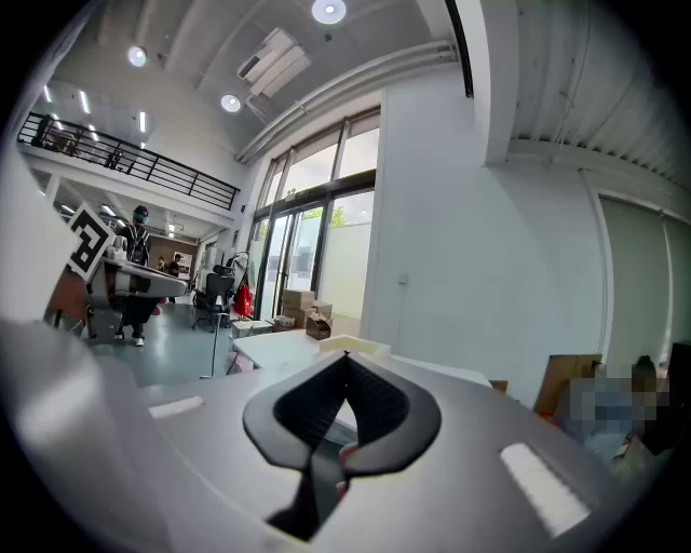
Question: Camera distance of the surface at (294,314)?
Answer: 151 cm.

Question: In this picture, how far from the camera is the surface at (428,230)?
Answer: 134 cm.

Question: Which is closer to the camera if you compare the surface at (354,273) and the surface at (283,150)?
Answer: The surface at (354,273).

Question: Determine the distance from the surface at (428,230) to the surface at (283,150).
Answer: 446 cm.

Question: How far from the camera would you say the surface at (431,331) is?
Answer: 121 cm.

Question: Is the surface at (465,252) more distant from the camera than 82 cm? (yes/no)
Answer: Yes.

